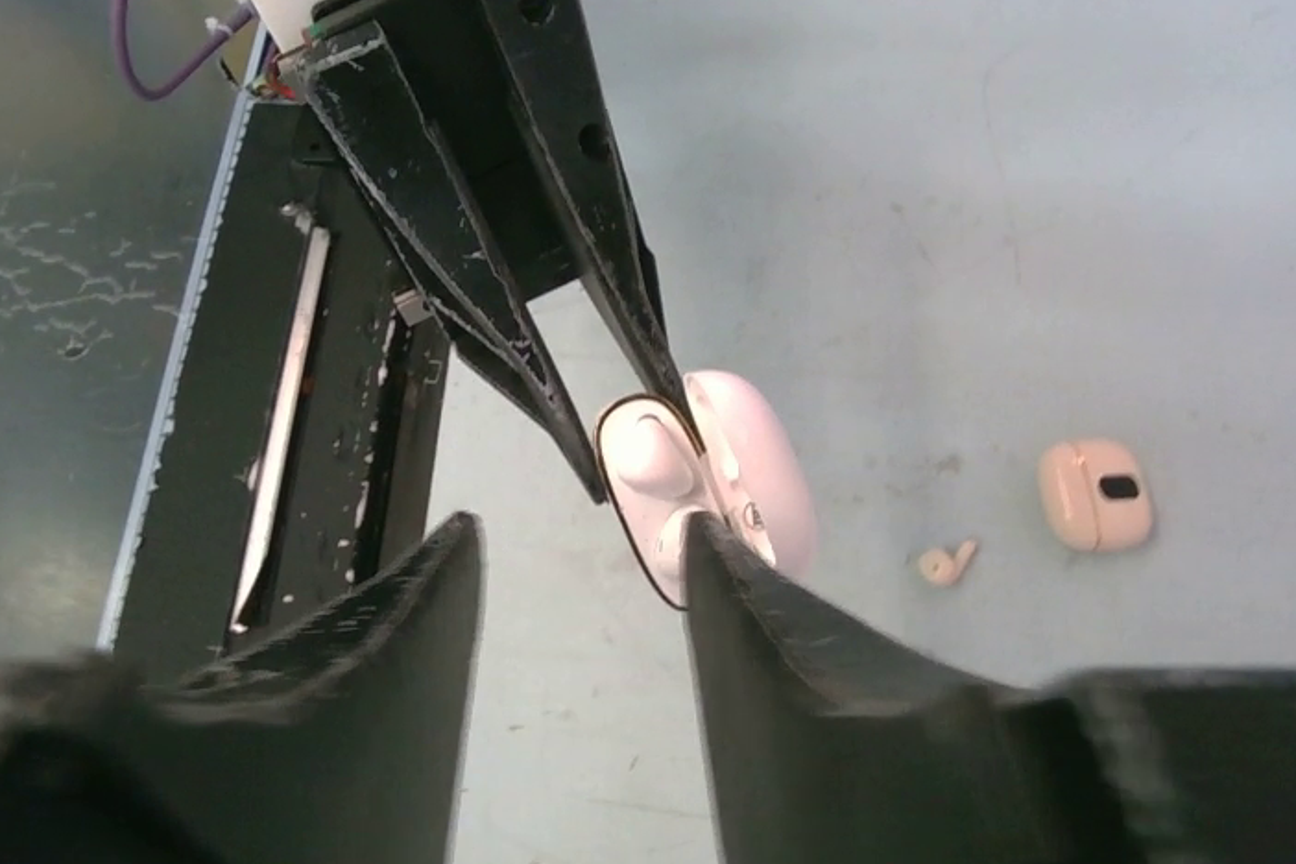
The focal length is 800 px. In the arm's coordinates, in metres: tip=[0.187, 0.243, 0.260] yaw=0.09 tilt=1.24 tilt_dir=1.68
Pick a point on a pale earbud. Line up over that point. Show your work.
Pale earbud: pixel (942, 567)
Where the gripper would land: (615, 653)
Error right in the image ≈ 0.158 m
Error up in the image ≈ 0.037 m
Image right, in the arm's axes = (cos(yaw), sin(yaw)) = (cos(0.09), sin(0.09)) = (0.996, 0.090)
Image up, in the arm's axes = (-sin(yaw), cos(yaw)) = (-0.090, 0.996)
Move = error right × image right + error up × image up = 0.158 × (0.996, 0.090) + 0.037 × (-0.090, 0.996) = (0.154, 0.051) m
Goal = tip + move = (0.187, 0.243) + (0.154, 0.051) = (0.341, 0.294) m
Length of the move = √(0.154² + 0.051²) = 0.162 m
Already lined up (within 0.02 m)? 0.162 ≥ 0.02, so no
